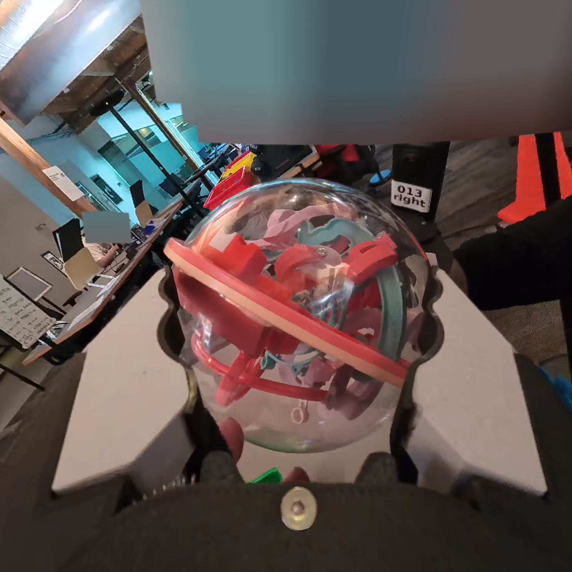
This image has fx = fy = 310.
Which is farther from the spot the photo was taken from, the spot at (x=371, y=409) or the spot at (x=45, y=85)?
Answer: The spot at (x=45, y=85).
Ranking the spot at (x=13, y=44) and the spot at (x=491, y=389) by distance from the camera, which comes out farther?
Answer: The spot at (x=13, y=44).
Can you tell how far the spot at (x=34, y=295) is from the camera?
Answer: 10 feet.
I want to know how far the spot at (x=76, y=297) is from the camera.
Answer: 11 feet.
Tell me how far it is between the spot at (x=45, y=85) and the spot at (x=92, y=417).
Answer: 17 feet.
